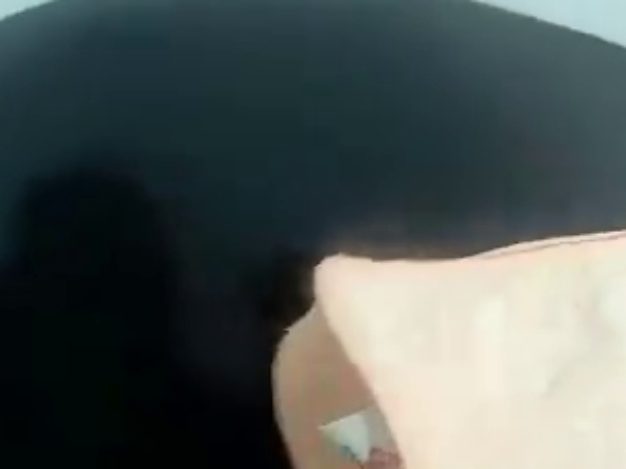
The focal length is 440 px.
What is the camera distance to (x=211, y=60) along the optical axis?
17.5 centimetres

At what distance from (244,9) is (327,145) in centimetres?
10.8

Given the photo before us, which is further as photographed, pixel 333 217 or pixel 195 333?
pixel 333 217

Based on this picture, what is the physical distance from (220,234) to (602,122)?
0.23 metres

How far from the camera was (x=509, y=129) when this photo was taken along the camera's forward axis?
0.19m

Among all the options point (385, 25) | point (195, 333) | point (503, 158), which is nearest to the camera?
point (195, 333)

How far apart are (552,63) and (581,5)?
0.18m

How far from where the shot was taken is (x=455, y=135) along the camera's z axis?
0.18 m

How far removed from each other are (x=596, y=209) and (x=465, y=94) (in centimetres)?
8.4

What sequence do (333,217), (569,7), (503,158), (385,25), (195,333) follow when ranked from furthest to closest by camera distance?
(569,7)
(385,25)
(503,158)
(333,217)
(195,333)

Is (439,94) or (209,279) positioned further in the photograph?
(439,94)

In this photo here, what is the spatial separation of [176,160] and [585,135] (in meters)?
0.21

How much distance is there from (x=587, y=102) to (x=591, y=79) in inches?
1.78

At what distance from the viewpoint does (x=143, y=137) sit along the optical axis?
5.75 inches

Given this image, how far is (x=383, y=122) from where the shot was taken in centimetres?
17.1

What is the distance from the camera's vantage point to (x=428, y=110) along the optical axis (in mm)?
183

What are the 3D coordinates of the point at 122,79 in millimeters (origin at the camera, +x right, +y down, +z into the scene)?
(-81, -65, 162)

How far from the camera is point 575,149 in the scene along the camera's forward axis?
0.19 meters

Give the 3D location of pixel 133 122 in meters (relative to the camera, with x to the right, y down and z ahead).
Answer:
(-0.068, -0.042, 0.149)

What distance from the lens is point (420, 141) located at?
0.556 ft

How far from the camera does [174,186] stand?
0.14 m

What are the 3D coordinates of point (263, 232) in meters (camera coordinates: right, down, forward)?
(-0.015, -0.001, 0.135)

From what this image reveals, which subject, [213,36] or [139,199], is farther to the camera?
[213,36]
